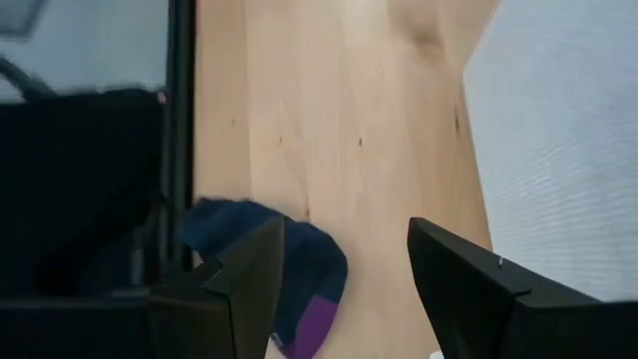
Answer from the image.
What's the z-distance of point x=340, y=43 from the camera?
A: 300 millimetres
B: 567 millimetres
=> A
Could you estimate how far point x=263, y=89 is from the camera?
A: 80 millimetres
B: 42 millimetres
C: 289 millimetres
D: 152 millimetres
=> C
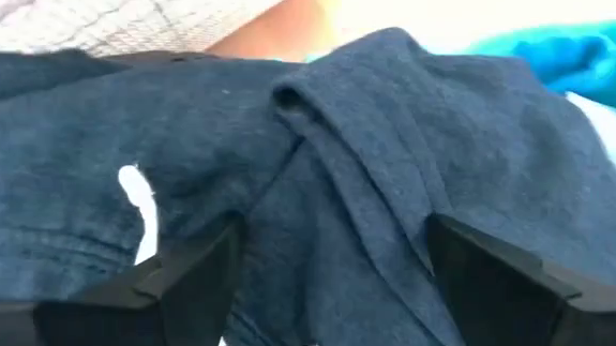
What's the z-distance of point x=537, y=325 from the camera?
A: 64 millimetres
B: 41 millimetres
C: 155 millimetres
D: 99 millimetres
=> A
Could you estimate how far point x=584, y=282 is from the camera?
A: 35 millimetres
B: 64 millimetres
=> B
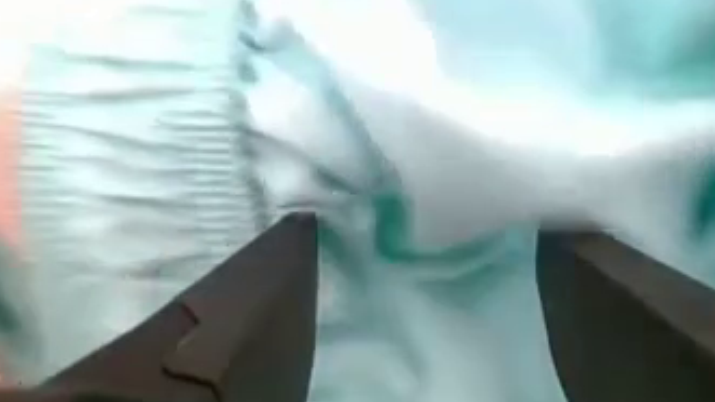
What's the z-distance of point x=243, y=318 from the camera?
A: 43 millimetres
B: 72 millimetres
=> B
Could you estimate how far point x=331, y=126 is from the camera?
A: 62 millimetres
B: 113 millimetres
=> B
